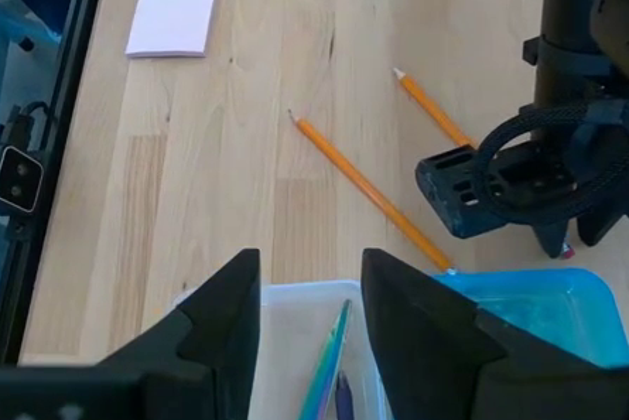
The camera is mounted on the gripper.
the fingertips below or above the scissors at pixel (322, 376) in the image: above
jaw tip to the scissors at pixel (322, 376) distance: 21.2 cm
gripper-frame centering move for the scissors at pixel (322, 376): 2.6 cm to the right, 15.6 cm down
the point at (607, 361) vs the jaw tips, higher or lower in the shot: lower
